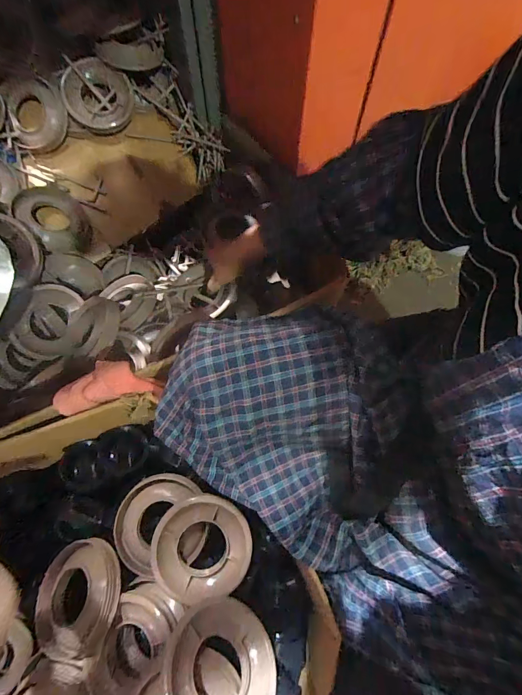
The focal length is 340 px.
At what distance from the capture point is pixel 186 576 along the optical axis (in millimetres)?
440

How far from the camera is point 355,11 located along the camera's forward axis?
1.411 feet

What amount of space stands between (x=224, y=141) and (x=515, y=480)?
0.719 metres

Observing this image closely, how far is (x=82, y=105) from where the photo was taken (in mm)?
632

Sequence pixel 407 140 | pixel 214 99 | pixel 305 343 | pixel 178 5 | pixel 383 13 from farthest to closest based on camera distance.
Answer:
pixel 214 99
pixel 178 5
pixel 383 13
pixel 305 343
pixel 407 140

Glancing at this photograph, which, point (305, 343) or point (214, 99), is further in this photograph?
point (214, 99)

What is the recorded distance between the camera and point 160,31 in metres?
0.614

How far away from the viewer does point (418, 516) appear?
0.345 meters

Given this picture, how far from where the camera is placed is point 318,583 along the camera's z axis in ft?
1.189

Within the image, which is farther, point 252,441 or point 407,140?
point 252,441

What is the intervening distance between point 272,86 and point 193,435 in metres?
0.795

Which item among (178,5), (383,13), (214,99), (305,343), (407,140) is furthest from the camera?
(214,99)

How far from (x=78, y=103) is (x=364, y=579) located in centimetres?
88.1

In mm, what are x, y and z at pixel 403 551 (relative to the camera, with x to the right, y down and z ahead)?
(148, 212, 361)

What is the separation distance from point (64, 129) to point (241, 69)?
0.382 m

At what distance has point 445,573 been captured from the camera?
1.083ft

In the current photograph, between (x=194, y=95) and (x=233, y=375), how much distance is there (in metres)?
0.684

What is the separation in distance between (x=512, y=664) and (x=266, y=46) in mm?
972

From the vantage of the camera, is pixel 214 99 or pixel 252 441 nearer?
pixel 252 441

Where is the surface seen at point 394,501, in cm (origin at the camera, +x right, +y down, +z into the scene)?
(14.0, 16.2, 36.3)

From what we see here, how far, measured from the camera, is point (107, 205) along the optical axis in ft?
2.219

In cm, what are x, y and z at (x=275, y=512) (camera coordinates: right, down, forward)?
(1.5, 18.1, 37.8)

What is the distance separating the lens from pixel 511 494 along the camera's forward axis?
21.6 cm
